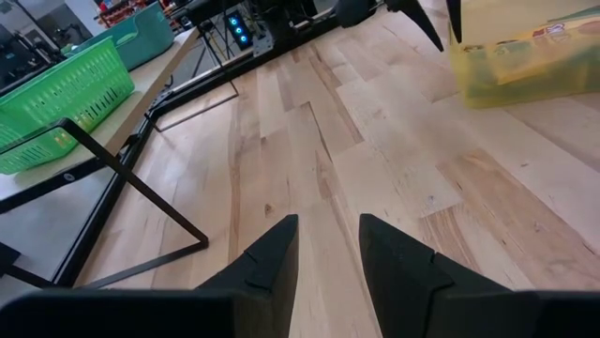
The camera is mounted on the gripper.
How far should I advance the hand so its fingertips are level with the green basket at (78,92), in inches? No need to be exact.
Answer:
8 in
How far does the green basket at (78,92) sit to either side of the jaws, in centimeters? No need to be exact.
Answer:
22 cm to the left
